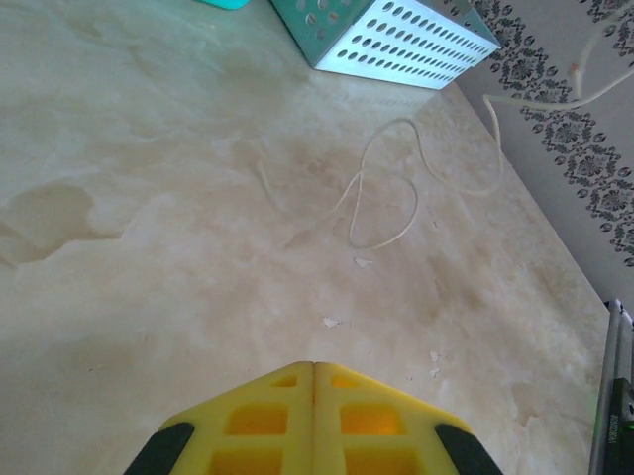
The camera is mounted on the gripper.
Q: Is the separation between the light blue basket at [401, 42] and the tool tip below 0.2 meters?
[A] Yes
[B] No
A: B
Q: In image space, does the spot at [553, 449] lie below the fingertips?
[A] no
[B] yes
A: B
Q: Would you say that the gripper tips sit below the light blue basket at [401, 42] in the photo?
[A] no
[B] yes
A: B
